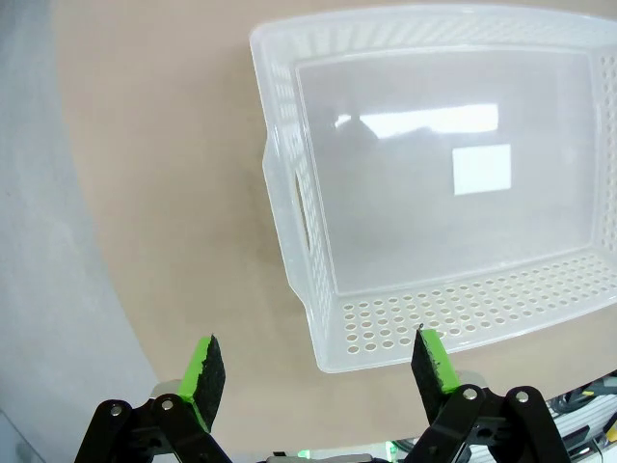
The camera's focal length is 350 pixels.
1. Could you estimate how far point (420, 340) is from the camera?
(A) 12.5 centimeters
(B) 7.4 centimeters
(A) 12.5 centimeters
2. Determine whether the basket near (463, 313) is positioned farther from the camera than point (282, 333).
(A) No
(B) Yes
(A) No
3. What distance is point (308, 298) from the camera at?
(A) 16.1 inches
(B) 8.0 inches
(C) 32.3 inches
(B) 8.0 inches
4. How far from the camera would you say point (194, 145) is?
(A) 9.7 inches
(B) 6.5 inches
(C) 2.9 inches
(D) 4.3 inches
(A) 9.7 inches
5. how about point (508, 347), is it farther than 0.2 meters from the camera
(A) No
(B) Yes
(B) Yes
